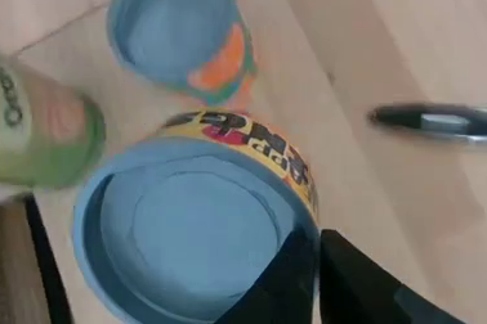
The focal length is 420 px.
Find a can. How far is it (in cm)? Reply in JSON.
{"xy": [179, 34], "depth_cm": 20.2}
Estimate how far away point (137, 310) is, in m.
0.116
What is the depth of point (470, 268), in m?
0.254
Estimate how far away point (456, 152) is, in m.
0.264
